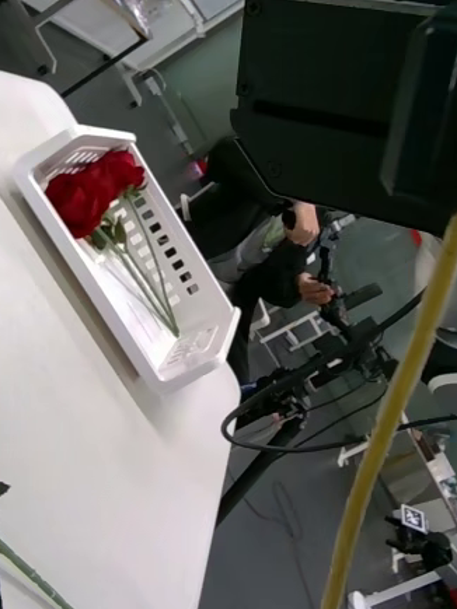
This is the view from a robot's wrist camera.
Q1. Which lies at a shorter distance from the camera: point [125, 315] or point [359, 272]? Reply in plain English.
A1. Going with point [125, 315].

Q2. From the camera, how far is point [303, 497]? A rough figure will do. Reply in plain English.
A2. Looks like 12 feet.

Q3. Determine whether point [215, 245] is positioned at a distance of less than 11 feet from the camera. Reply YES or NO.
A3. YES

Q4. Guess how far point [436, 602] is from the lens. A rough figure will do. Reply in plain English.
A4. Point [436, 602] sits about 13 feet away.

Q5. I'd like to know which is nearer the camera: point [24, 28] or point [276, 437]. Reply in plain English.
A5. Closer: point [276, 437]

Q6. what's the real distance point [303, 497] to point [436, 602]
A rough figure will do. Reply in plain English.
A6. Close to 5 feet.

